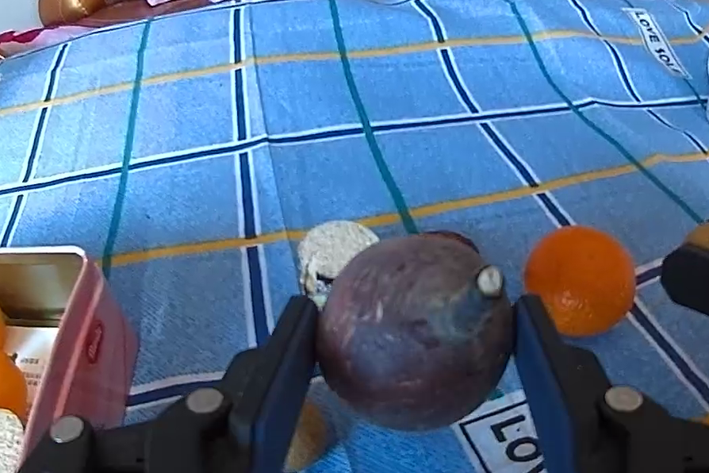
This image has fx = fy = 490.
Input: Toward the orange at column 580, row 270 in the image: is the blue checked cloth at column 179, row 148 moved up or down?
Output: down
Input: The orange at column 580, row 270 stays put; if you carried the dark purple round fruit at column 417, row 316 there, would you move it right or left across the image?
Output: right
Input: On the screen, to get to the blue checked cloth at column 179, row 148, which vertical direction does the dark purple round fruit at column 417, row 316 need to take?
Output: up
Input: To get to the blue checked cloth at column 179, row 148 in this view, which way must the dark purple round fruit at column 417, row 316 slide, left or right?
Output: left
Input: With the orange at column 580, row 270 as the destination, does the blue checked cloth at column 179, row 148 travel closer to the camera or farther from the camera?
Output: closer
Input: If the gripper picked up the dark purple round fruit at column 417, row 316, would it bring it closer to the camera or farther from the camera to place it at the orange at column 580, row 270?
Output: farther
